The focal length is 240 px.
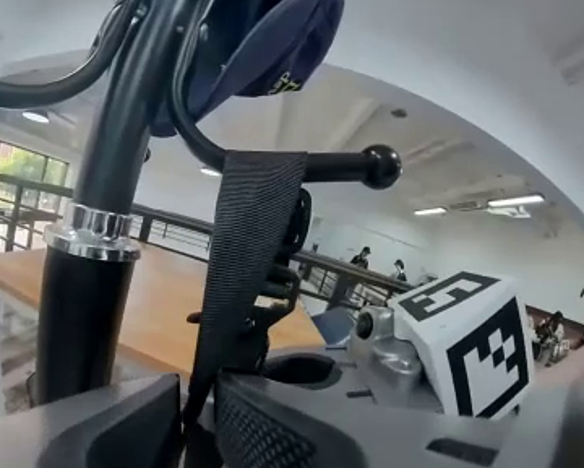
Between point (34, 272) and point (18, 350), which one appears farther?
point (18, 350)

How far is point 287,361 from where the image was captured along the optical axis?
17.4 centimetres

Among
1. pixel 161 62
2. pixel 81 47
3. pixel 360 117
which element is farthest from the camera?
pixel 360 117

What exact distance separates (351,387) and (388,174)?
12.0 centimetres

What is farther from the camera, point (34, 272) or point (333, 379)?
point (34, 272)

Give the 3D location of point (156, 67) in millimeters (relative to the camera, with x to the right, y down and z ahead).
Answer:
(-58, -83, 94)

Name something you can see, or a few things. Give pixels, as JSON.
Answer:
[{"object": "black webbing strap", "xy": [242, 255]}]

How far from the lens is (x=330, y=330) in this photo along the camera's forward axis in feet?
3.008

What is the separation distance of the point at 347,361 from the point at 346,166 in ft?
0.447

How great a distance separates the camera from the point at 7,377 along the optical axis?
0.515 metres

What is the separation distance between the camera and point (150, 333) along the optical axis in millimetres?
385

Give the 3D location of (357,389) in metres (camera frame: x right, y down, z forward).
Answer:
(0.045, 0.091, 0.138)

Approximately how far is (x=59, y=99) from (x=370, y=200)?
20.418ft

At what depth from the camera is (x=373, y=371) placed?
0.154m

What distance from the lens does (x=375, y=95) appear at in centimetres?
159.4

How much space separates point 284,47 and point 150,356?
1.405 feet

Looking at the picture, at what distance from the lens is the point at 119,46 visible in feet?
0.279

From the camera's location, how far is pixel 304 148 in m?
5.429
